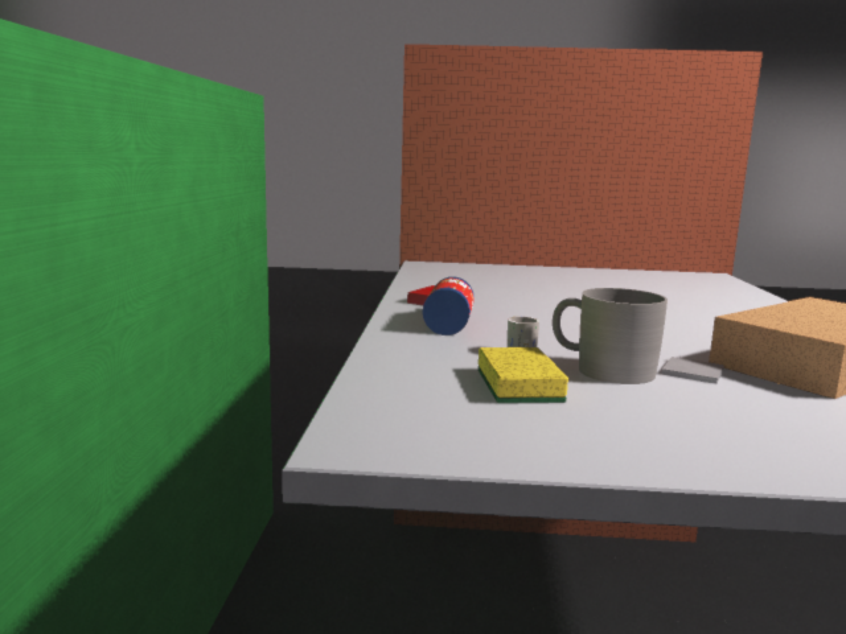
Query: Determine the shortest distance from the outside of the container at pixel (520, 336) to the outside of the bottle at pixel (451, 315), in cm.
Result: 7.4 centimeters
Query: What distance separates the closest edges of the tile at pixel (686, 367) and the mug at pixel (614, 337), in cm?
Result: 0.7 centimeters
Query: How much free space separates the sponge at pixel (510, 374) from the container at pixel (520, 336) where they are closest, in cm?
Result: 4.5 centimeters
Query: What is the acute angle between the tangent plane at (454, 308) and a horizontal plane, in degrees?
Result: 90°
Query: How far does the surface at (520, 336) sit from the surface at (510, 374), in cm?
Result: 15.2 centimeters
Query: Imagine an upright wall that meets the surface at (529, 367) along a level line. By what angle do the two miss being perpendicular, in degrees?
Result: 0°
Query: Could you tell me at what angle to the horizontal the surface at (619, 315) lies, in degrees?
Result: 90°
